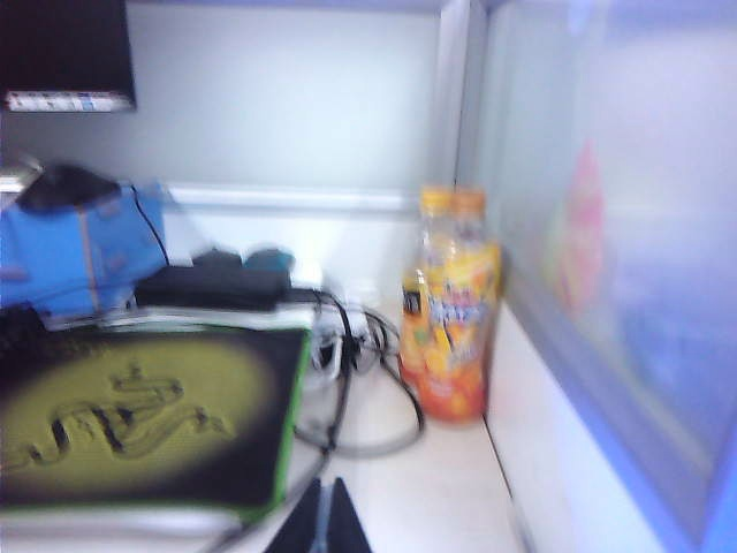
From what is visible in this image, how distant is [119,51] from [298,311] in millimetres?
351

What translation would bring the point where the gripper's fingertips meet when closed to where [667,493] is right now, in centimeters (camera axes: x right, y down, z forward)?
(13.6, 5.8, 13.4)

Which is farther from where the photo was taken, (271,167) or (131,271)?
(271,167)

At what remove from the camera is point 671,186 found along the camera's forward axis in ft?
0.803

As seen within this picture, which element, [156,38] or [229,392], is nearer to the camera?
[229,392]

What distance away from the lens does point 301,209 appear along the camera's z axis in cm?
73.8

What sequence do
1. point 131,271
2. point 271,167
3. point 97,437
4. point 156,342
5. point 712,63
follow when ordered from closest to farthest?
point 712,63
point 97,437
point 156,342
point 131,271
point 271,167

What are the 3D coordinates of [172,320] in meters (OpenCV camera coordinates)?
(-0.214, 0.048, 0.554)

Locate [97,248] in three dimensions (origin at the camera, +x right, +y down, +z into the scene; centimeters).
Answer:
(-29.1, -2.8, 55.2)

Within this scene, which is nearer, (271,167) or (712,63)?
(712,63)

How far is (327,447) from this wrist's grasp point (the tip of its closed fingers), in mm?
395

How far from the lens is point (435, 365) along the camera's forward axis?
50.1 centimetres

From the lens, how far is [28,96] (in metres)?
0.587

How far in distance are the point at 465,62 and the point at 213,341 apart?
1.422 feet

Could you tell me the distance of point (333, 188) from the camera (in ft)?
2.407

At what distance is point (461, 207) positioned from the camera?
468 mm

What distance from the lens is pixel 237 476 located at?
346 millimetres

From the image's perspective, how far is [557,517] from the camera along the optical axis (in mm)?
336

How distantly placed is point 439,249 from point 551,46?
186 mm

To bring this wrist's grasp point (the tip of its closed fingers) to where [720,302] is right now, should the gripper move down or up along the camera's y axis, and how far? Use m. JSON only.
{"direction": "up", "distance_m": 0.026}

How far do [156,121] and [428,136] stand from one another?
1.194ft

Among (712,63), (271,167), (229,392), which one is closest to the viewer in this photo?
(712,63)

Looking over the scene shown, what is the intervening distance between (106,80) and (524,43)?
453 millimetres

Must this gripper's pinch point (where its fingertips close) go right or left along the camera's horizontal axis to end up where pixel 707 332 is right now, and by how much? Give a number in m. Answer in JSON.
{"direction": "right", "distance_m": 0.145}

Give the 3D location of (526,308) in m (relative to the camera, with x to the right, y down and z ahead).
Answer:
(0.121, 0.027, 0.418)

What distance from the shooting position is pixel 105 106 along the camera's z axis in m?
0.602

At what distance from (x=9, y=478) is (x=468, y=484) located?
1.085 feet
